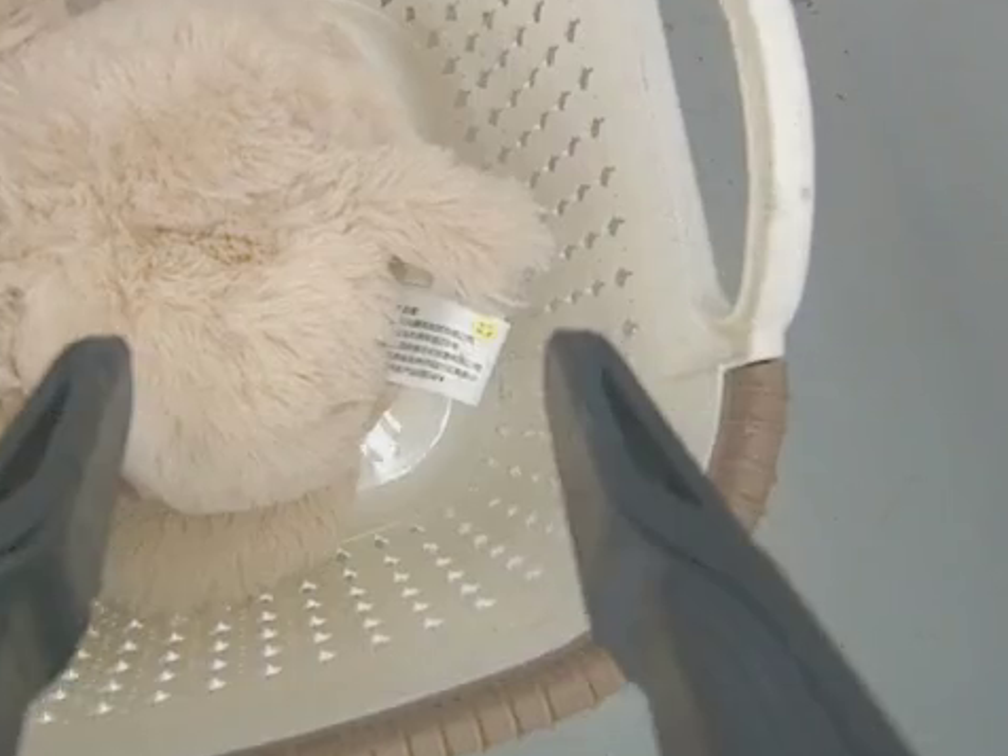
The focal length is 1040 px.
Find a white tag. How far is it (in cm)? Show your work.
Pixel: (443, 344)
Opposite edges: (392, 333), (494, 362)
Span in pixels = sqrt((494 - 392)^2 + (362 - 333)^2) = 106 px
True span: about 2.7 cm
Depth = focal length * true span / span in pixels = 1040 * 2.7 / 106 = 26.5 cm
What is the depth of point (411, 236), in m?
0.242
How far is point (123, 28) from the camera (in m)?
0.247
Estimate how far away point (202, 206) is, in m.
0.234
